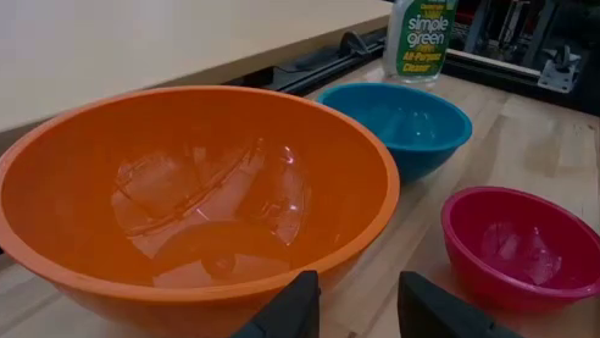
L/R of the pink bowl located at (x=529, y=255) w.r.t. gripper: right
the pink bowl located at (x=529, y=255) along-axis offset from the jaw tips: 18cm
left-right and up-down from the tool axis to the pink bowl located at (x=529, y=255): right by 14cm, down by 7cm
